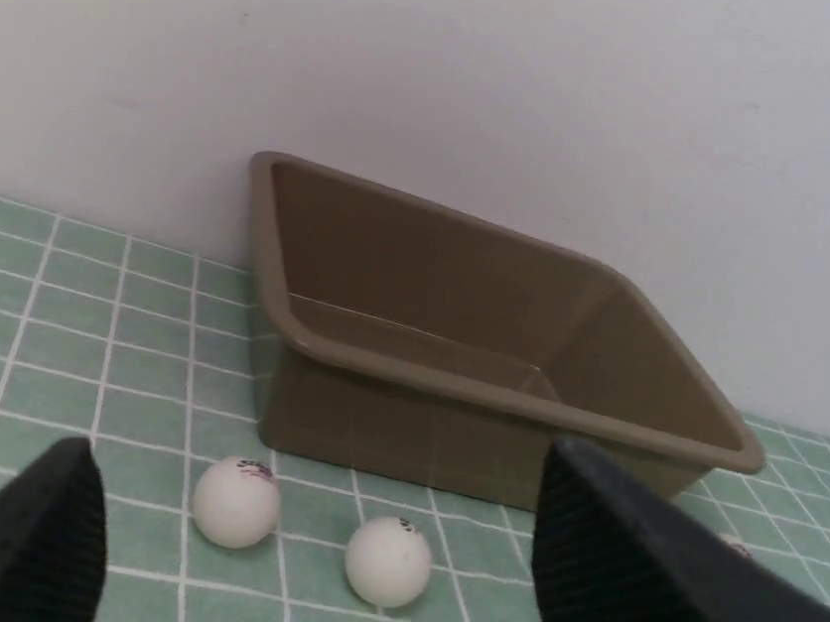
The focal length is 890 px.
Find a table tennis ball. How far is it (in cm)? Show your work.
Position in the image: (235, 504)
Edges: (235, 457), (235, 548)
Apparent size = 548 - 457 = 91 px
True size ~ 3.9 cm
Depth = focal length * true size / apparent size = 890 * 3.9 / 91 = 38.1 cm
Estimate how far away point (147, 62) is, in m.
0.562
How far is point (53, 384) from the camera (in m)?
0.459
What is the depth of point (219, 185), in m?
0.612
